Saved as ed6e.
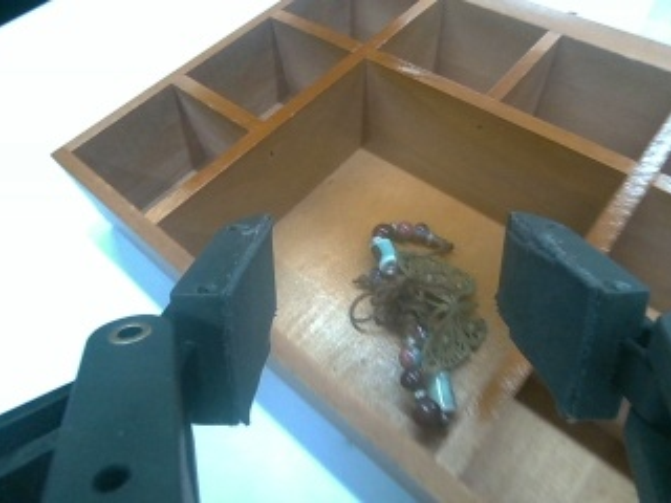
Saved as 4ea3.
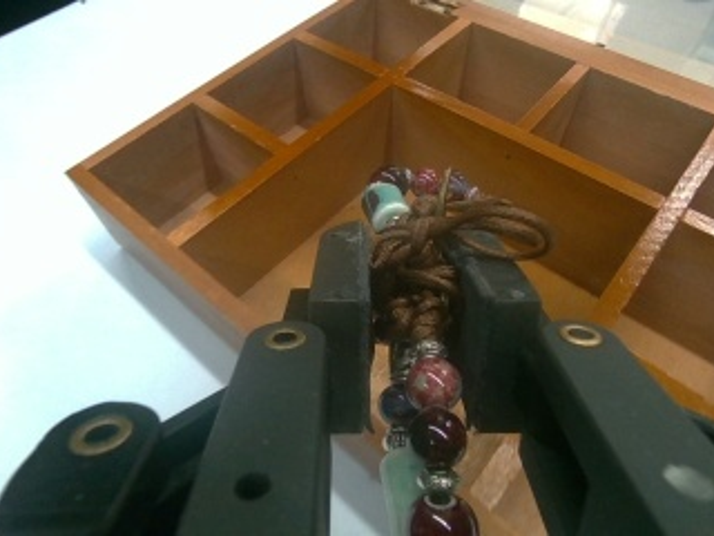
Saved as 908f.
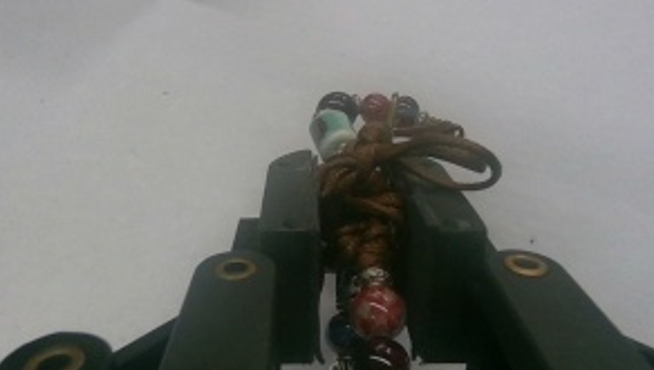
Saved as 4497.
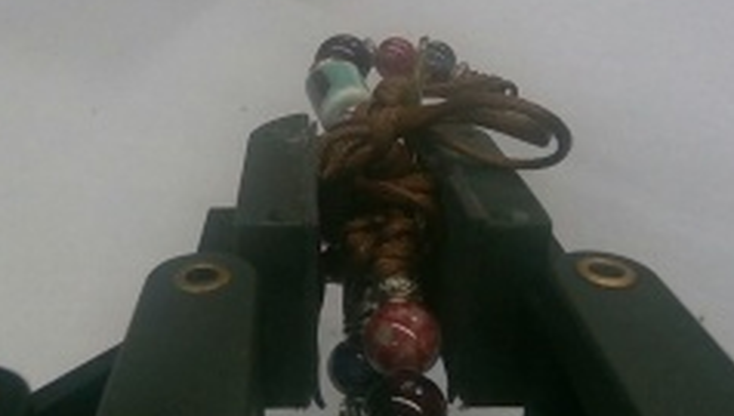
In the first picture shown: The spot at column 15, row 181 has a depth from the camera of 26.3 cm.
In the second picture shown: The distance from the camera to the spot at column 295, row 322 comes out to 7.8 cm.
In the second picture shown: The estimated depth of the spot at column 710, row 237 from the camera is 15.7 cm.
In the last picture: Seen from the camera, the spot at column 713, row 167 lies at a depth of 17.9 cm.
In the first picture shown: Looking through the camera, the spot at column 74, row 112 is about 29.3 cm away.
